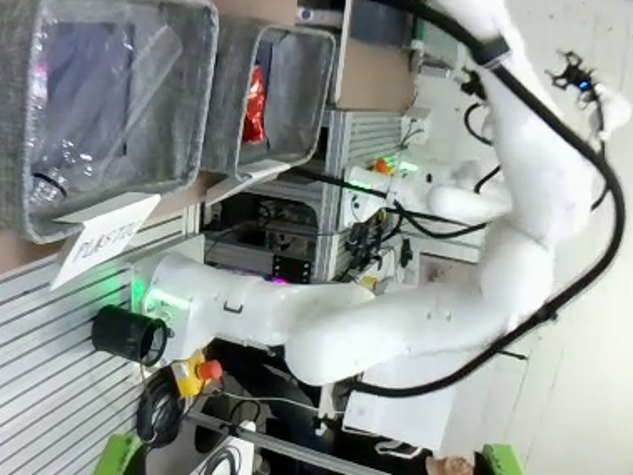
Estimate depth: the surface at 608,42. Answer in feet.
Approximately 10.6ft.
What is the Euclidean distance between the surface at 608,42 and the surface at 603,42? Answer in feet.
Approximately 0.1ft.
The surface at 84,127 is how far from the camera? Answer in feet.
Approximately 2.0ft.
